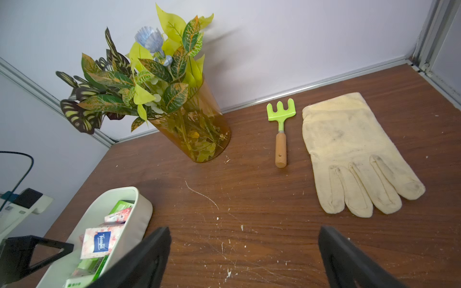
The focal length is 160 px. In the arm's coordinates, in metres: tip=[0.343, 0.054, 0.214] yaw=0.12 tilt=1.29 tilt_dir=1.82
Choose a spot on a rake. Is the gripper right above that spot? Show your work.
Rake: pixel (280, 129)
Spot straight below the gripper: (298, 286)
Offset right in the picture ≈ 0.031 m (as if seen from straight overhead; perspective puts the point's pixel left of the landing spot)
Offset up in the picture ≈ 0.278 m
Picture right, in the arm's axes = (cos(yaw), sin(yaw)) = (cos(0.12), sin(0.12)) = (0.993, 0.120)
Picture up, in the arm's axes = (-sin(yaw), cos(yaw)) = (-0.120, 0.993)
Move = offset right · picture right + offset up · picture up = 0.031 · (0.993, 0.120) + 0.278 · (-0.120, 0.993) = (-0.003, 0.280) m
New position = tip + move = (0.343, 0.054) + (-0.003, 0.280) = (0.340, 0.334) m
Length of the move = √((-0.003)² + 0.280²) = 0.280 m
Lined up (within 0.02 m)? 0.280 ≥ 0.02, so no
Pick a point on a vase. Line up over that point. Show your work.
Vase: pixel (199, 131)
Spot straight below the gripper: (298, 286)
Offset right in the picture ≈ -0.152 m
Offset up in the picture ≈ 0.270 m
Picture right, in the arm's axes = (cos(yaw), sin(yaw)) = (cos(0.12), sin(0.12)) = (0.993, 0.120)
Picture up, in the arm's axes = (-sin(yaw), cos(yaw)) = (-0.120, 0.993)
Move = offset right · picture right + offset up · picture up = -0.152 · (0.993, 0.120) + 0.270 · (-0.120, 0.993) = (-0.183, 0.250) m
New position = tip + move = (0.343, 0.054) + (-0.183, 0.250) = (0.160, 0.304) m
Length of the move = √((-0.183)² + 0.250²) = 0.310 m
Already lined up (within 0.02 m)? 0.310 ≥ 0.02, so no
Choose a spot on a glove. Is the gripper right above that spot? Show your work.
Glove: pixel (349, 149)
Spot straight below the gripper: (298, 286)
Offset right in the picture ≈ 0.139 m
Offset up in the picture ≈ 0.179 m
Picture right, in the arm's axes = (cos(yaw), sin(yaw)) = (cos(0.12), sin(0.12)) = (0.993, 0.120)
Picture up, in the arm's axes = (-sin(yaw), cos(yaw)) = (-0.120, 0.993)
Move = offset right · picture right + offset up · picture up = 0.139 · (0.993, 0.120) + 0.179 · (-0.120, 0.993) = (0.117, 0.194) m
New position = tip + move = (0.343, 0.054) + (0.117, 0.194) = (0.460, 0.248) m
Length of the move = √(0.117² + 0.194²) = 0.227 m
Lined up (within 0.02 m)? 0.227 ≥ 0.02, so no
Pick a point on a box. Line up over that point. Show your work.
Box: pixel (142, 212)
Spot straight below the gripper: (298, 286)
Offset right in the picture ≈ -0.309 m
Offset up in the picture ≈ 0.129 m
Picture right, in the arm's axes = (cos(yaw), sin(yaw)) = (cos(0.12), sin(0.12)) = (0.993, 0.120)
Picture up, in the arm's axes = (-sin(yaw), cos(yaw)) = (-0.120, 0.993)
Move = offset right · picture right + offset up · picture up = -0.309 · (0.993, 0.120) + 0.129 · (-0.120, 0.993) = (-0.322, 0.091) m
New position = tip + move = (0.343, 0.054) + (-0.322, 0.091) = (0.021, 0.145) m
Length of the move = √((-0.322)² + 0.091²) = 0.335 m
Already lined up (within 0.02 m)? 0.335 ≥ 0.02, so no
